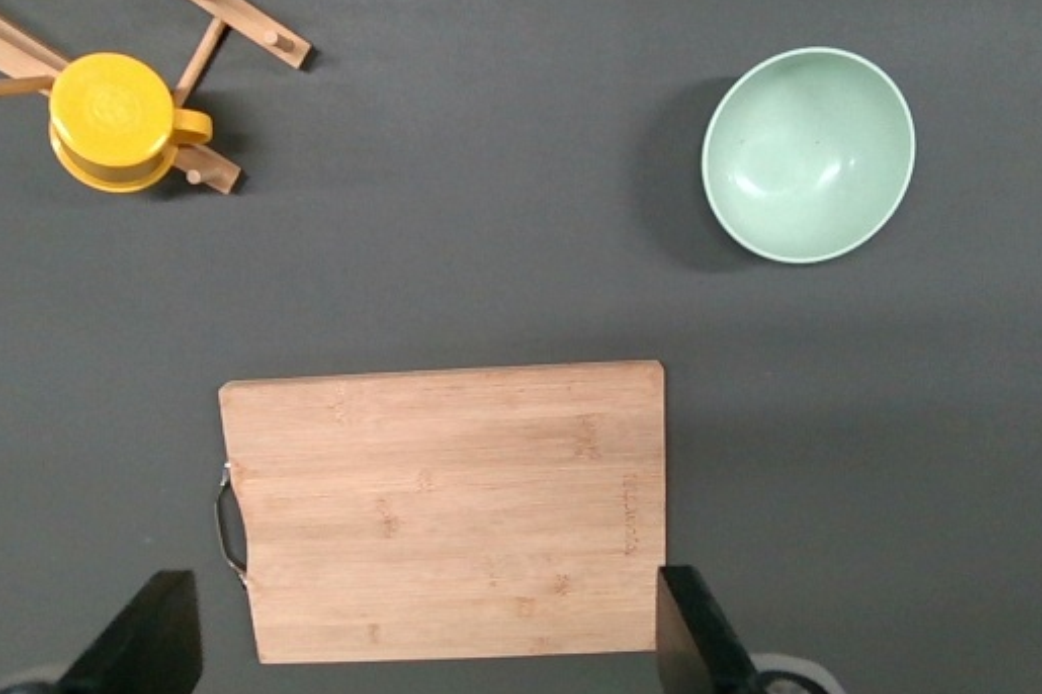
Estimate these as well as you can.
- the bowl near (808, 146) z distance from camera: 54 cm.
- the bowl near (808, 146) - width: 13 cm.
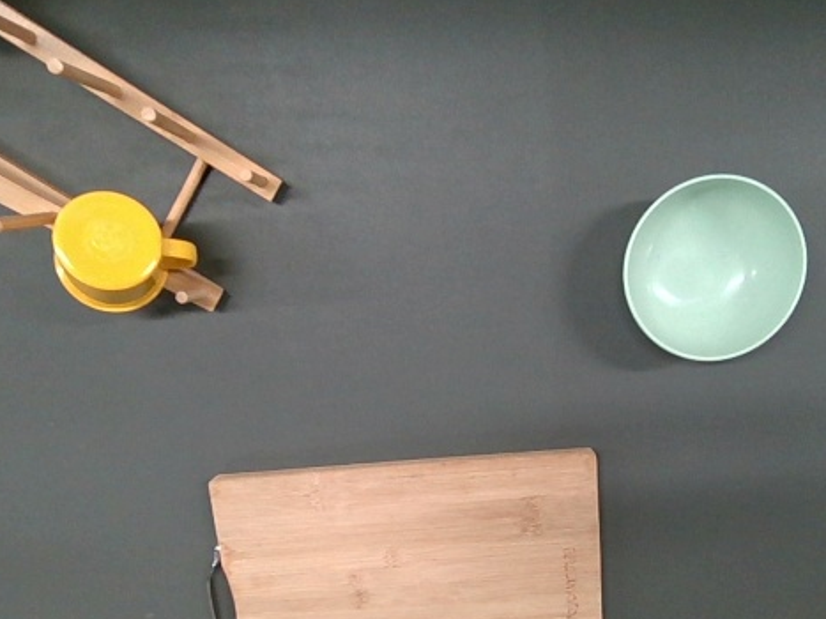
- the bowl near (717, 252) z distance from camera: 54 cm.
